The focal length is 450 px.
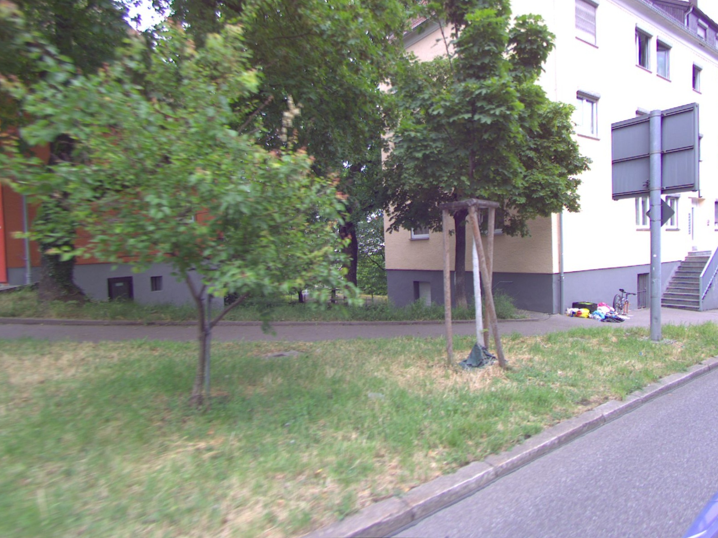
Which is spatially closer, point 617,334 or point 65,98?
point 65,98

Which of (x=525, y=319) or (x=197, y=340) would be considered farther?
(x=525, y=319)

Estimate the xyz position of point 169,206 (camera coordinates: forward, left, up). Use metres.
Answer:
(3.55, 1.47, 0.47)

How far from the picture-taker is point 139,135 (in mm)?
3348

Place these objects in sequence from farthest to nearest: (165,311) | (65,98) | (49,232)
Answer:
(165,311)
(49,232)
(65,98)

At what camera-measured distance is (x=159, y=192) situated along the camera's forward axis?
3508mm

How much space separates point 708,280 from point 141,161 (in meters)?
18.3

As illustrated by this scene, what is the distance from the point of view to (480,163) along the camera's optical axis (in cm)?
567

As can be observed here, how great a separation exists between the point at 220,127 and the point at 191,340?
5.28m

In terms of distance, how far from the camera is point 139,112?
9.40ft

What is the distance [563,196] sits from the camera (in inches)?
434

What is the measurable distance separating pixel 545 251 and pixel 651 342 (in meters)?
5.29

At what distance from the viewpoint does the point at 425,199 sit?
10512 mm

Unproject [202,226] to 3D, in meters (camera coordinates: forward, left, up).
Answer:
(3.22, 1.10, 0.29)

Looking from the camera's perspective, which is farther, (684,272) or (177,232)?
(684,272)

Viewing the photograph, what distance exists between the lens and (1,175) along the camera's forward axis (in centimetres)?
310

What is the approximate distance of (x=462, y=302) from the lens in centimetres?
1537

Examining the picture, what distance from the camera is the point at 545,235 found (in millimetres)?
12456

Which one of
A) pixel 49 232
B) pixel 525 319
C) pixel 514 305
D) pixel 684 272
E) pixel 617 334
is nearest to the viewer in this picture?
pixel 49 232

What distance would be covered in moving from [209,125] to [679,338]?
28.6 feet

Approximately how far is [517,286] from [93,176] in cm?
1199

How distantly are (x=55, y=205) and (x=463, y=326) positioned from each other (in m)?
8.27

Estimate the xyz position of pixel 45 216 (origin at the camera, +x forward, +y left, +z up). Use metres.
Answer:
(3.37, 2.29, 0.37)
